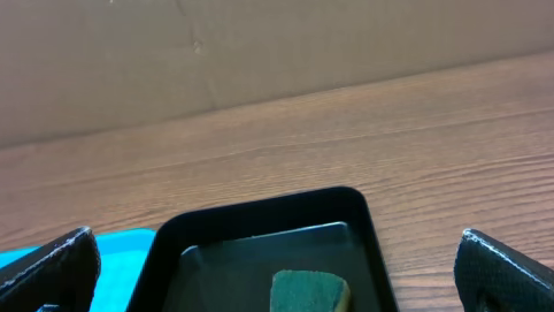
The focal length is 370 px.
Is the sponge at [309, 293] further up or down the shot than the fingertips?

In the shot, the sponge at [309, 293] appears further down.

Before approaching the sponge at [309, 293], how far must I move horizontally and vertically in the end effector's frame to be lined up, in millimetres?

It's 23 millimetres right and 150 millimetres down in the gripper's frame.

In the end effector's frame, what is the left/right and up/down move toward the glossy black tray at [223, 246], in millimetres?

Go 50 millimetres left and 191 millimetres down.

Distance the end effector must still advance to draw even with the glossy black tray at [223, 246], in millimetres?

195 millimetres ahead.

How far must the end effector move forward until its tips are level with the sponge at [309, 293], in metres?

That'd be 0.110 metres.

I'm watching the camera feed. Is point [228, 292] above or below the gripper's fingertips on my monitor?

Point [228, 292] appears below the gripper's fingertips in the 2D image.

